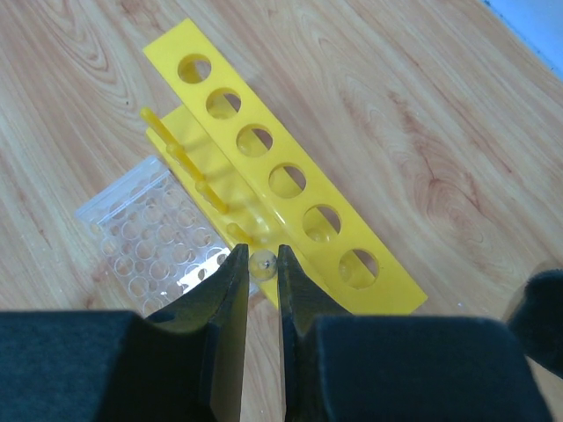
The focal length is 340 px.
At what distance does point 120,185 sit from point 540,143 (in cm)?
35.1

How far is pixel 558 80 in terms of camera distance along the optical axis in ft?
1.00

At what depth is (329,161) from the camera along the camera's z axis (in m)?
0.30

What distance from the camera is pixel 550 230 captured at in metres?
0.28

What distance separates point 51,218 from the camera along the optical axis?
29.3cm

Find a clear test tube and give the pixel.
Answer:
[264, 264]

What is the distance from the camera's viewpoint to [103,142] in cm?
30.7

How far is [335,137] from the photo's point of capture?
11.84 inches

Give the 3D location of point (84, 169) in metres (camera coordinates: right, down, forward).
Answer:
(-0.173, -0.035, 0.302)

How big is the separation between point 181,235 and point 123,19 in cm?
22.6

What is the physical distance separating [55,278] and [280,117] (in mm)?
235

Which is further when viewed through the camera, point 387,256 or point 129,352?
point 387,256

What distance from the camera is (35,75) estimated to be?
0.32 metres

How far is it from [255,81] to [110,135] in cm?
14.1

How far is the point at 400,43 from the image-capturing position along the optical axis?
31.8 cm

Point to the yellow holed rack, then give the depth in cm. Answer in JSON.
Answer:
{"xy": [290, 181], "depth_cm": 28.0}

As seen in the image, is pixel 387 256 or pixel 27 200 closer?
pixel 387 256

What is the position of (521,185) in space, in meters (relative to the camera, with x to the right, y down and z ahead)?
(0.205, -0.020, 0.286)

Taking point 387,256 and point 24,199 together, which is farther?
point 24,199
